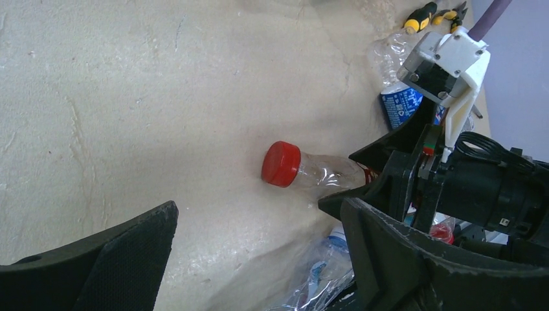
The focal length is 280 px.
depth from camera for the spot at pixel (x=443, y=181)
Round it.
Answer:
Depth: 19 centimetres.
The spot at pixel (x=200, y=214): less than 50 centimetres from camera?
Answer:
Yep.
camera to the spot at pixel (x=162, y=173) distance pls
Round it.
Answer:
Roughly 22 centimetres from the viewpoint.
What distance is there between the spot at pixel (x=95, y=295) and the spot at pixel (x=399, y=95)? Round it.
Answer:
They're about 35 centimetres apart.
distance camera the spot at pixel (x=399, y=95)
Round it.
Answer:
Its depth is about 34 centimetres.
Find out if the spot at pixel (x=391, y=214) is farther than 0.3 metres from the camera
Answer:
Nope.
